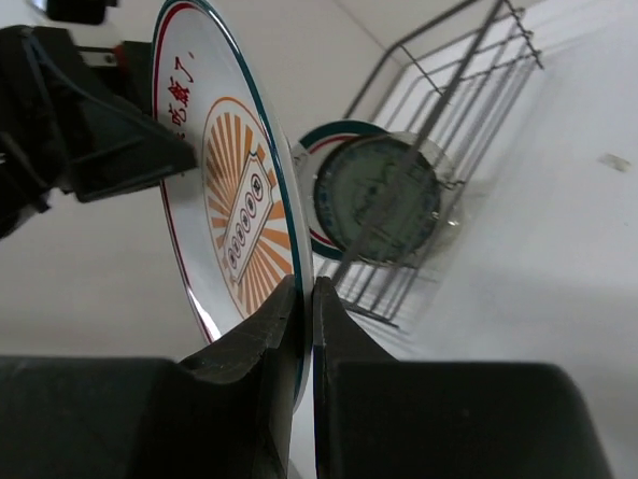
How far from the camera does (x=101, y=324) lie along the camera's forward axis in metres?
0.722

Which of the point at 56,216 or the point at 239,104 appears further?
the point at 56,216

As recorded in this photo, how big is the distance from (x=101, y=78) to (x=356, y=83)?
662mm

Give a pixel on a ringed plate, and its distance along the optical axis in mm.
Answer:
(316, 149), 519 mm

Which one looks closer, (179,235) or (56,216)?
(179,235)

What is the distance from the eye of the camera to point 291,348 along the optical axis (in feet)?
0.306

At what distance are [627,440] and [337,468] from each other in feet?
0.931

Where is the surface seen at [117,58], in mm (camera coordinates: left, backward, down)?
(137, -284, -123)

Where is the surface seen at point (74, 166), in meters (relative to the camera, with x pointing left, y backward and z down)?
(0.140, -0.241, -0.042)

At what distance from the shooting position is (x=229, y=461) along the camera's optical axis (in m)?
0.052

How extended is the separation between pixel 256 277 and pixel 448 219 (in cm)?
32.0

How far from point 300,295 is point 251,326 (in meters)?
0.030

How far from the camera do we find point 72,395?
0.106ft

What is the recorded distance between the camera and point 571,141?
0.395m

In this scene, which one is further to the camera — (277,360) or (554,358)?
(554,358)

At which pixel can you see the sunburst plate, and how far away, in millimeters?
(234, 213), 203 millimeters

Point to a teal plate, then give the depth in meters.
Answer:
(384,197), 0.399 meters

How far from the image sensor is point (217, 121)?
0.191m

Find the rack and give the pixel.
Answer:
(454, 95)

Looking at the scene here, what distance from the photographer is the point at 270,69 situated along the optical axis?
31.32 inches

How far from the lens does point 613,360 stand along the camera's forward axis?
0.262 metres
